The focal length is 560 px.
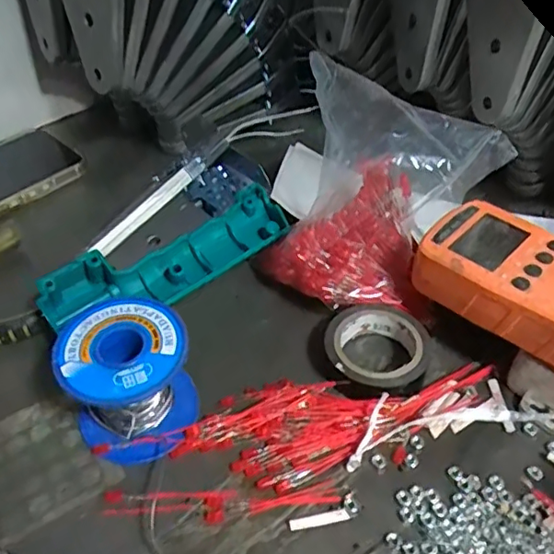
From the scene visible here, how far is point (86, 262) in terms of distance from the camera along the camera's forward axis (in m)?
0.345

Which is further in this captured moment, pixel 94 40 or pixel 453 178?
pixel 94 40

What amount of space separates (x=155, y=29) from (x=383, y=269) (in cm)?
25.0

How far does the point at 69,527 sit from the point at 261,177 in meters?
0.268

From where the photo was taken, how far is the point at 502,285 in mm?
297

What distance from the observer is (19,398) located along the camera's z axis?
0.321 meters

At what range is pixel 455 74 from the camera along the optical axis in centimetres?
43.9

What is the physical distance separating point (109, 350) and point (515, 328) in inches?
8.23

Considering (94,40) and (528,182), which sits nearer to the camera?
(94,40)

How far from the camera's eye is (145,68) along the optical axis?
1.434 ft

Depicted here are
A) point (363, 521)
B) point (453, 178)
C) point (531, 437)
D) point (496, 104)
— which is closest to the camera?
point (363, 521)

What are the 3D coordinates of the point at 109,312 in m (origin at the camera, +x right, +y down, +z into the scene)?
(-0.086, 0.018, 0.290)

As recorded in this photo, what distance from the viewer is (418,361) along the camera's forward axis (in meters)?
0.322

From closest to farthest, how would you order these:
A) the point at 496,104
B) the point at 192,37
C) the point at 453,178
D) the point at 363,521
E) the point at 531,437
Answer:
the point at 363,521 → the point at 531,437 → the point at 453,178 → the point at 496,104 → the point at 192,37

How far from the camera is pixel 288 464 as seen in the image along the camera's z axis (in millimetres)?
294

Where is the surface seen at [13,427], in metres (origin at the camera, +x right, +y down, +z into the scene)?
(-0.146, 0.083, 0.312)

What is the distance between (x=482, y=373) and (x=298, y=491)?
13.1 centimetres

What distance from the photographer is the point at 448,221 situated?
332 mm

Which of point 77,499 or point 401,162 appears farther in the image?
point 401,162

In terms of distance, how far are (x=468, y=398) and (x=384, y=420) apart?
54 millimetres

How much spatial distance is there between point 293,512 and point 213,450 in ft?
0.173

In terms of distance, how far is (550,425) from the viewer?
30.6cm

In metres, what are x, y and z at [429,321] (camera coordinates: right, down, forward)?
(0.096, 0.028, 0.355)
